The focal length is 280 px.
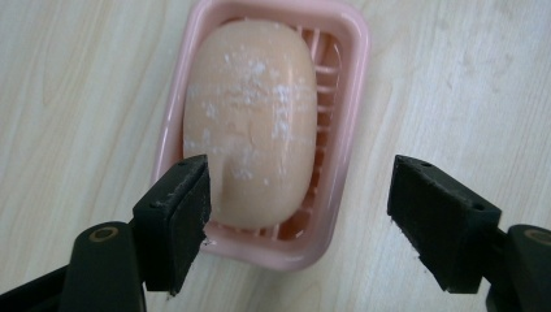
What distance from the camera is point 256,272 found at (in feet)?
0.505

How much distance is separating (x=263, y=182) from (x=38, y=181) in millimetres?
148

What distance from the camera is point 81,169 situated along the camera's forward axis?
0.542 ft

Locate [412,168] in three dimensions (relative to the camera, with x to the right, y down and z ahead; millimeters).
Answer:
(42, 4, 85)

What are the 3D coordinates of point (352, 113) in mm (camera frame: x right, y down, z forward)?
(33, -18, 120)

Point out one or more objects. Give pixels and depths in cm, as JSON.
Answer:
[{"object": "pink slotted soap dish", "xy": [345, 137], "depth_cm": 12.0}]

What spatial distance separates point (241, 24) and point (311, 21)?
0.110 feet

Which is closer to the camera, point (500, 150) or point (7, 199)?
point (500, 150)

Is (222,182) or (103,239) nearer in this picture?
(103,239)

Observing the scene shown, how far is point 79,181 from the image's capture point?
0.541 feet

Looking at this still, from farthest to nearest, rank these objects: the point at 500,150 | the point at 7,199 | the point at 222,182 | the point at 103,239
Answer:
the point at 7,199
the point at 500,150
the point at 222,182
the point at 103,239

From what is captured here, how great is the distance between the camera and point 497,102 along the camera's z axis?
14.7cm

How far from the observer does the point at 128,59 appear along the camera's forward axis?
6.49 inches

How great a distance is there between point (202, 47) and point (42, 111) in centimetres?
12.1

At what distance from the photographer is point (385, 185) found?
0.150 meters

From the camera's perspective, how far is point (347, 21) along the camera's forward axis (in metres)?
0.122

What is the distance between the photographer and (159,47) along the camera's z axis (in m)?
0.163

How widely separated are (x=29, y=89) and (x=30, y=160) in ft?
0.143
